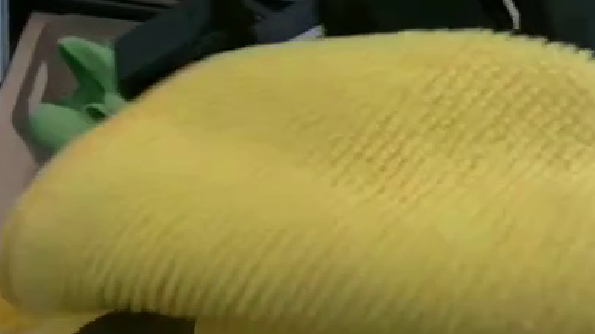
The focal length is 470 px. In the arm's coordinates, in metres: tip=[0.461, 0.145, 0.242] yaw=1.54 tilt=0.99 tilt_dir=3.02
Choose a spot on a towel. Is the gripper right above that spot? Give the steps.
Towel: pixel (369, 196)
Where the gripper would land: (330, 292)
Error right in the picture ≈ -0.005 m (measured parallel to the ground, though from here the point appears right of the landing spot)
Error up in the picture ≈ -0.007 m (measured parallel to the ground, though from here the point appears above the landing spot)
Picture right, in the arm's axes = (cos(yaw), sin(yaw)) = (cos(1.54), sin(1.54)) = (0.031, 1.000)
Picture up, in the arm's axes = (-sin(yaw), cos(yaw)) = (-1.000, 0.031)
Move = error right · picture right + error up · picture up = -0.005 · (0.031, 1.000) + (-0.007) · (-1.000, 0.031) = (0.007, -0.005) m
Goal = tip + move = (0.461, 0.145) + (0.007, -0.005) = (0.468, 0.140) m
Distance to move = √(0.007² + (-0.005)²) = 0.009 m
Lined up (within 0.02 m)? 0.009 < 0.02, so yes
